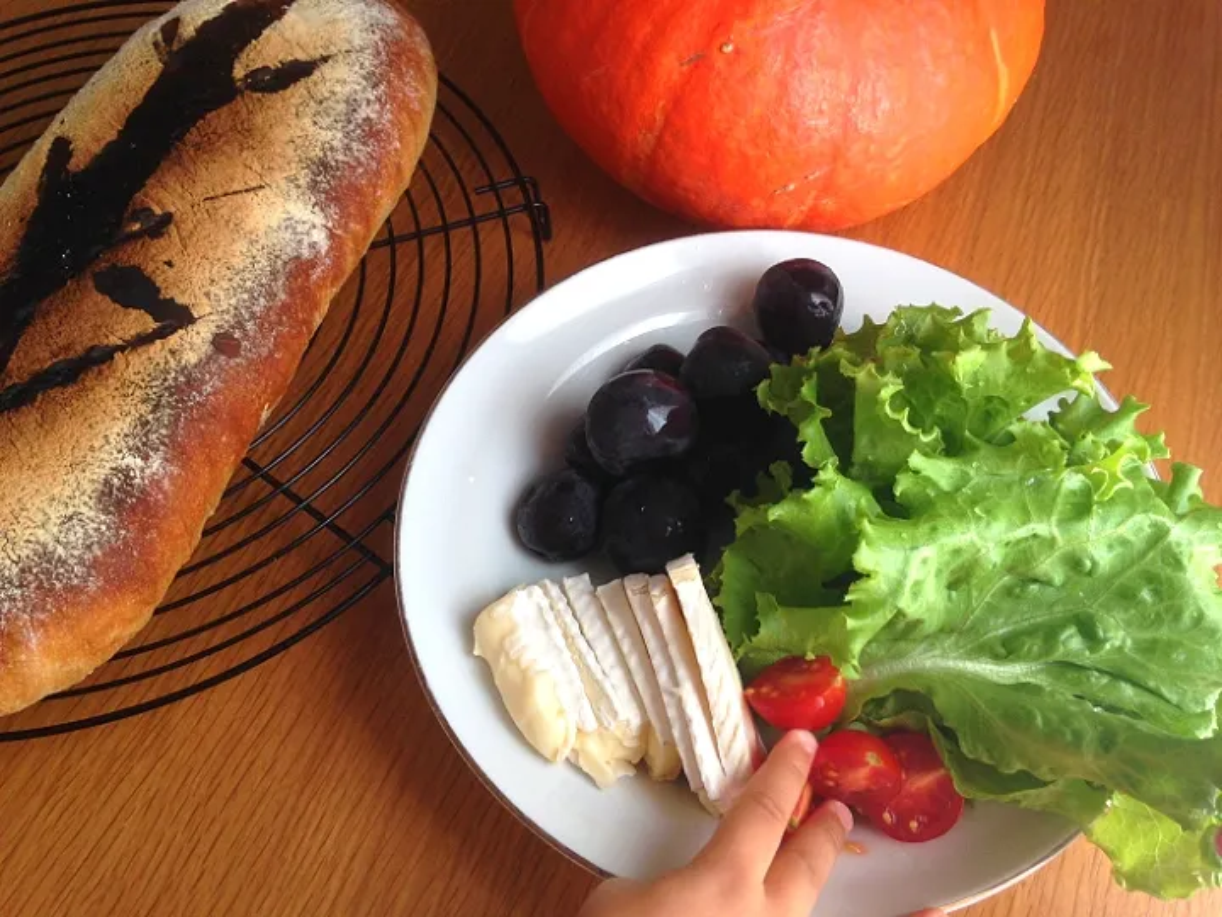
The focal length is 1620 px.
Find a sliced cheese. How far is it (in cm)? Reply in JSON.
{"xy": [717, 678], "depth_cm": 44.9}
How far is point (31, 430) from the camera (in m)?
0.484
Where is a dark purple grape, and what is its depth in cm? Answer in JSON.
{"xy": [640, 421], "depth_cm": 47.8}
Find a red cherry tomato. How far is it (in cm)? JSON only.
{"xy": [919, 793], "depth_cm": 45.0}
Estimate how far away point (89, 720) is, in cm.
48.8
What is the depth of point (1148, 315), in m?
0.590
